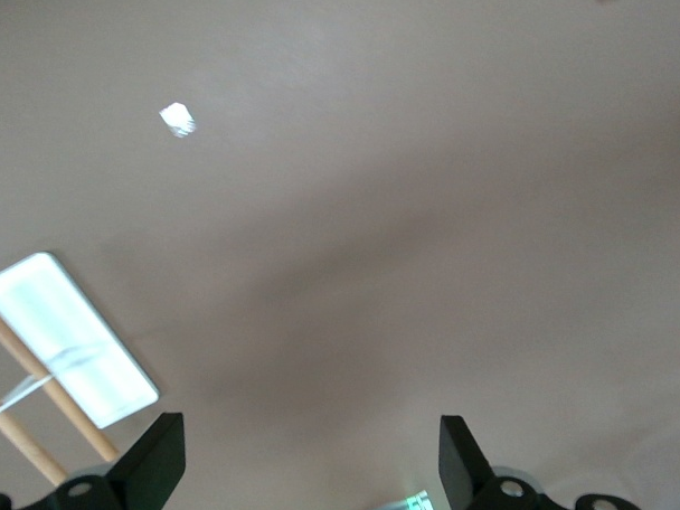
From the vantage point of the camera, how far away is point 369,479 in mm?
667

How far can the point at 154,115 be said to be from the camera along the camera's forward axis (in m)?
0.49

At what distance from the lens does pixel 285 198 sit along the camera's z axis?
53.2 centimetres

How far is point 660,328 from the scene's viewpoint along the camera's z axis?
2.064 ft

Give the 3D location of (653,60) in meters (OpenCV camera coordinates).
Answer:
(0.377, -0.233, 0.518)

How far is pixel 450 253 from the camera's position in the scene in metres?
0.57

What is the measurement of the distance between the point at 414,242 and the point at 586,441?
44.6 cm

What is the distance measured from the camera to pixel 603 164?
0.55m

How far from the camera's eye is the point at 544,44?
1.656 ft

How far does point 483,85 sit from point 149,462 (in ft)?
1.71

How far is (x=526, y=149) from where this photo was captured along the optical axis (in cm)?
53.8

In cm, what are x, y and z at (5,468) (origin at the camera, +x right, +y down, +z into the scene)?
(-46.9, 29.9, 60.2)

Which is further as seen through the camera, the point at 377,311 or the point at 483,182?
the point at 377,311

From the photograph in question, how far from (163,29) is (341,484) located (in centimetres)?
66.2

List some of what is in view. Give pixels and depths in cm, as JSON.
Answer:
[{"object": "tray", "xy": [68, 339], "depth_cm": 55.8}]

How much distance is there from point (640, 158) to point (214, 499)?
77.0 centimetres

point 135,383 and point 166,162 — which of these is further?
point 135,383
